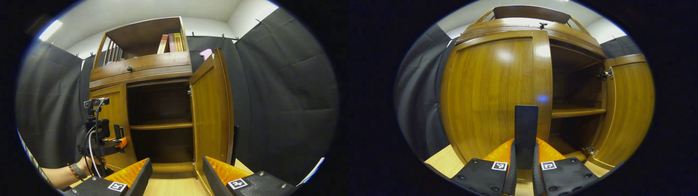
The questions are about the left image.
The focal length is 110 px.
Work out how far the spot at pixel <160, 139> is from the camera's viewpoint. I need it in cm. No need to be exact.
The spot at pixel <160, 139> sits about 82 centimeters away.
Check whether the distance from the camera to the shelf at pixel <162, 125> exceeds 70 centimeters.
no
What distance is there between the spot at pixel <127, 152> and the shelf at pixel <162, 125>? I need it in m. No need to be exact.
Looks like 0.23 meters.
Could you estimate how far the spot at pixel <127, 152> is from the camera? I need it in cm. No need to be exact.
Roughly 43 centimeters.
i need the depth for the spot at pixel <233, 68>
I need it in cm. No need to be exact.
Somewhere near 99 centimeters.
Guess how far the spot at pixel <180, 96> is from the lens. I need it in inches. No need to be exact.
It's 33 inches away.
